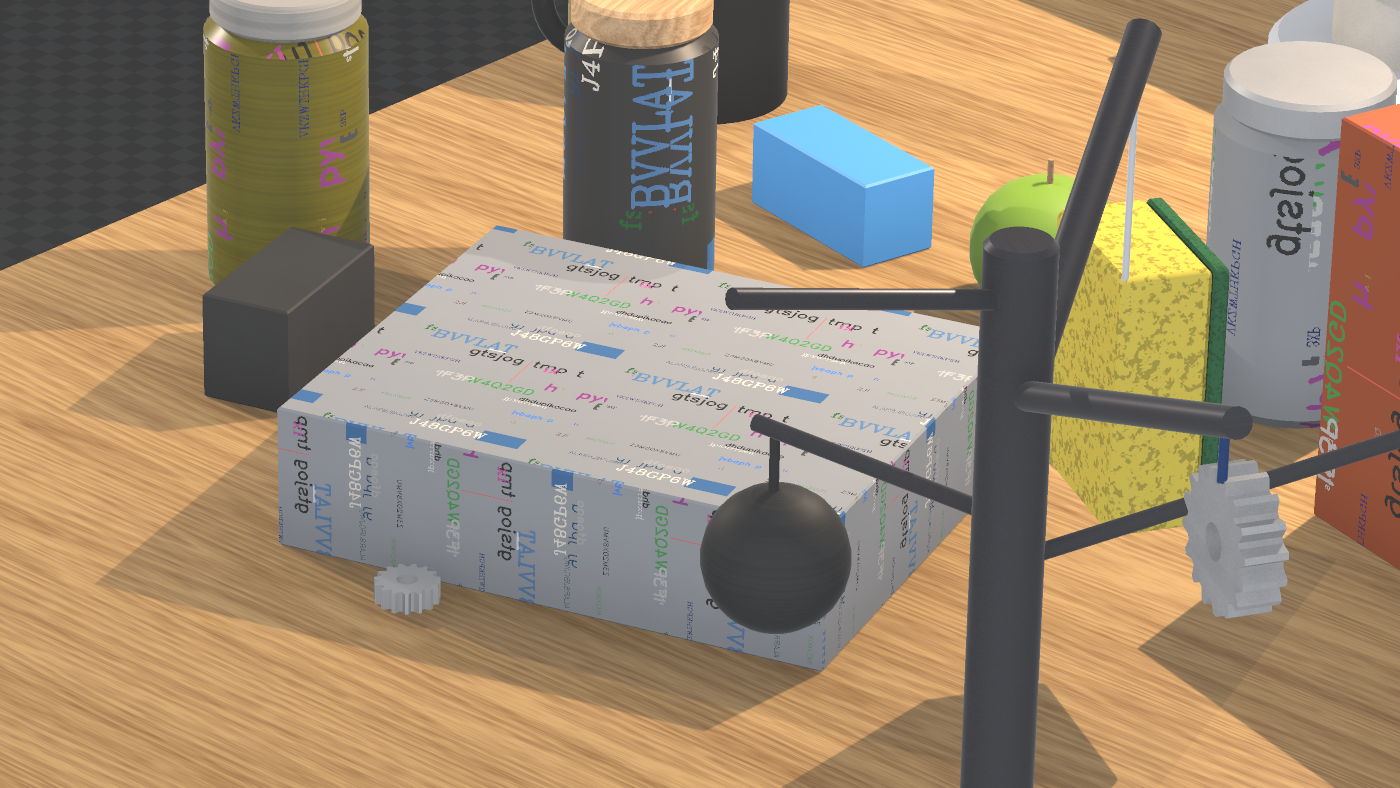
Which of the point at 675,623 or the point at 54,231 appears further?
the point at 54,231

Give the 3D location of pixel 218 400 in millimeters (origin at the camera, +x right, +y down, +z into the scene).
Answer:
(-186, 2, 2308)

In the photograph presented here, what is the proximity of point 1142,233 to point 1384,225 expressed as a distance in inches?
5.38

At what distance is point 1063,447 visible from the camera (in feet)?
6.890

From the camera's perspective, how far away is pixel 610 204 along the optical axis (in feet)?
7.763

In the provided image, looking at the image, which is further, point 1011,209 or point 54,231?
point 54,231

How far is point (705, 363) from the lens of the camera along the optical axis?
7.268ft

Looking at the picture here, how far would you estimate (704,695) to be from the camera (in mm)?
2105

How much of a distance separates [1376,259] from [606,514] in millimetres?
295

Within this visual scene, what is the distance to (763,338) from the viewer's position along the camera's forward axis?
7.333 ft

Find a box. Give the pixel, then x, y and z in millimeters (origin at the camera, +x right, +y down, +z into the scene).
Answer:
(286, 317), at (-157, -29, 2278)

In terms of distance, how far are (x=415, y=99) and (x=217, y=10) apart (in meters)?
0.248

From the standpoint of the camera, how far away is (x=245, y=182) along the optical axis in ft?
7.716

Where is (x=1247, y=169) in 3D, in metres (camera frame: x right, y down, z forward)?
(0.206, -0.085, 2.258)

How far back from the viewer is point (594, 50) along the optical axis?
2.344 meters

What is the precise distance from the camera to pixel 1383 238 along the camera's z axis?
2.160m

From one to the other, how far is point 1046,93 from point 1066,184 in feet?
0.750
